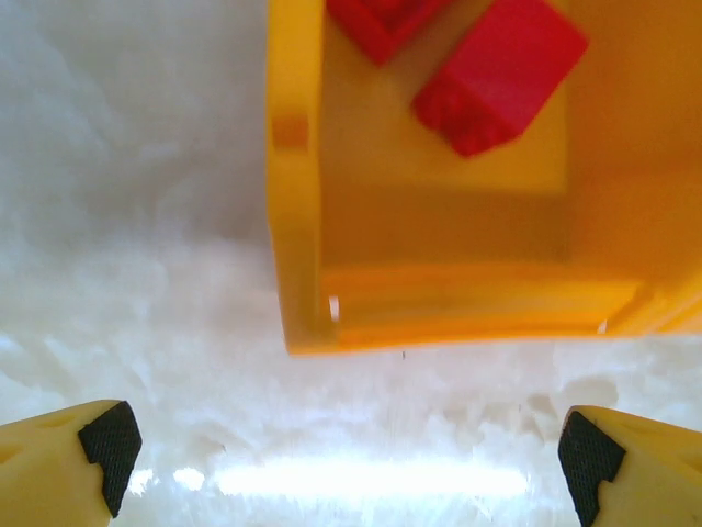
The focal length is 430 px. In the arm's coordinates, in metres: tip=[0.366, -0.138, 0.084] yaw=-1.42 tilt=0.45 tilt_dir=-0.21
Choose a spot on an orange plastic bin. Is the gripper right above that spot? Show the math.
Orange plastic bin: pixel (562, 233)
Going straight down, the gripper lands at: (316, 352)
Gap right in the image ~ 0.095 m
Gap up in the image ~ 0.045 m
Image right, in the arm's axes = (cos(yaw), sin(yaw)) = (cos(-1.42), sin(-1.42)) = (0.150, -0.989)
Image up, in the arm's axes = (-sin(yaw), cos(yaw)) = (0.989, 0.150)
Move = gap right * image right + gap up * image up = 0.095 * (0.150, -0.989) + 0.045 * (0.989, 0.150) = (0.059, -0.087) m
New position = tip + move = (0.366, -0.138) + (0.059, -0.087) = (0.425, -0.225) m
Distance to move = sqrt(0.059**2 + (-0.087)**2) = 0.105 m
Lined up (within 0.02 m)? 0.105 >= 0.02, so no
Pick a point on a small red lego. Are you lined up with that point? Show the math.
Small red lego: pixel (512, 59)
Going straight down, the gripper lands at: (316, 352)
Gap right in the image ~ 0.055 m
Gap up in the image ~ 0.096 m
Image right, in the arm's axes = (cos(yaw), sin(yaw)) = (cos(-1.42), sin(-1.42)) = (0.150, -0.989)
Image up, in the arm's axes = (-sin(yaw), cos(yaw)) = (0.989, 0.150)
Move = gap right * image right + gap up * image up = 0.055 * (0.150, -0.989) + 0.096 * (0.989, 0.150) = (0.103, -0.040) m
New position = tip + move = (0.366, -0.138) + (0.103, -0.040) = (0.469, -0.178) m
Distance to move = sqrt(0.103**2 + (-0.040)**2) = 0.110 m
Lined up (within 0.02 m)? 0.110 >= 0.02, so no
